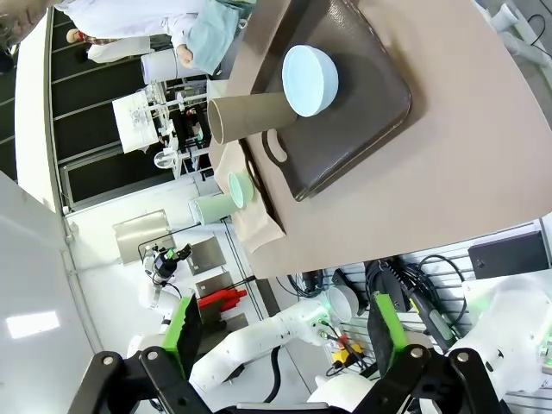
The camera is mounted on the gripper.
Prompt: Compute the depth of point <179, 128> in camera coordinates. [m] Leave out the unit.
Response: 3.316

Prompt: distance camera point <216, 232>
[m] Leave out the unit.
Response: 4.685

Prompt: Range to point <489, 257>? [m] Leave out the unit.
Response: 0.439

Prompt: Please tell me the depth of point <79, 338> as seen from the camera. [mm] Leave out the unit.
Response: 3170

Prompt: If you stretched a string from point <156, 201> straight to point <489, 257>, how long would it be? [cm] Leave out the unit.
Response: 456.2

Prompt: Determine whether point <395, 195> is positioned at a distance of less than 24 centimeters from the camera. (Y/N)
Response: N

